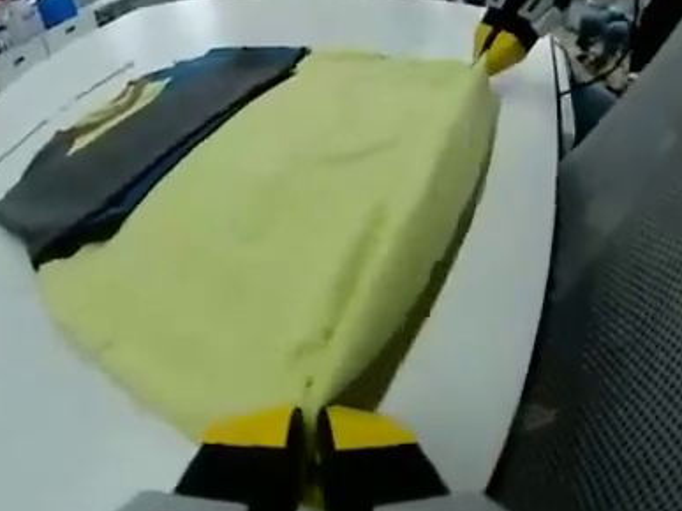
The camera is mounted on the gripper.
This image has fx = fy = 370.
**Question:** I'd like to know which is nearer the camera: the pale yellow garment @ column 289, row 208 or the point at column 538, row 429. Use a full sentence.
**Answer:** In the comparison between the pale yellow garment @ column 289, row 208 and the point at column 538, row 429, the closer to the camera is the point at column 538, row 429.

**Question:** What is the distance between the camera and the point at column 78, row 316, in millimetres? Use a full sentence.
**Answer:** From the viewpoint of this photo, the point at column 78, row 316 is 171 mm away.

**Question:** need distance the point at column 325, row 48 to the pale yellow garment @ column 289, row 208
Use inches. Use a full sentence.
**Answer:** The pale yellow garment @ column 289, row 208 lies at a distance from the point at column 325, row 48 of about 10.8 in.

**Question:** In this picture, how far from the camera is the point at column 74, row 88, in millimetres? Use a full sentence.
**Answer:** The point at column 74, row 88 sits 435 mm from the camera.

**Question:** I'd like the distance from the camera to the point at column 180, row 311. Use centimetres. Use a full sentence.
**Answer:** The camera sees the point at column 180, row 311 at a depth of 17.3 cm.

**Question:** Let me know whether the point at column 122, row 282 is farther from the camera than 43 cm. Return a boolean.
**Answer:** False

